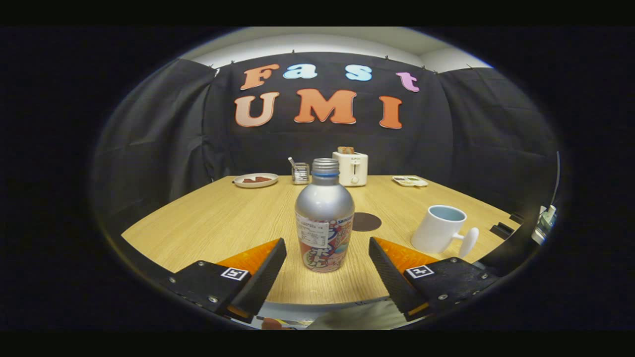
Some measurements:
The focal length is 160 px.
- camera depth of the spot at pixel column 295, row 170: 65cm.
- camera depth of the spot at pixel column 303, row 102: 79cm.
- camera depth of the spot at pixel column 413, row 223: 31cm.
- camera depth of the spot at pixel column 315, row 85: 75cm.
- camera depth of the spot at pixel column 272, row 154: 90cm.
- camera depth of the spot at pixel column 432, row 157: 81cm.
